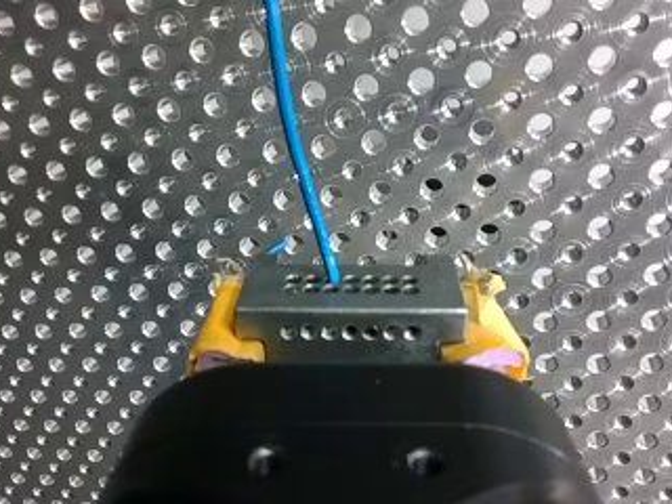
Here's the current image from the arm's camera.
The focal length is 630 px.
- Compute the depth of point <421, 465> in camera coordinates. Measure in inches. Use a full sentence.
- The depth of point <421, 465> is 3 in.
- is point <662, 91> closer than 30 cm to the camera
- yep
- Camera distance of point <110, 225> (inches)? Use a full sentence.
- Along the camera's viewing axis, point <110, 225> is 11 in out.
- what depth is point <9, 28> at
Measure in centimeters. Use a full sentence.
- The estimated depth of point <9, 28> from the camera is 25 cm.
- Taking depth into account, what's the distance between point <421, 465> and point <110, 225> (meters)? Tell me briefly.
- Straight-line distance, point <421, 465> to point <110, 225>: 0.24 m.
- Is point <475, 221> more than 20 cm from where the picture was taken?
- yep
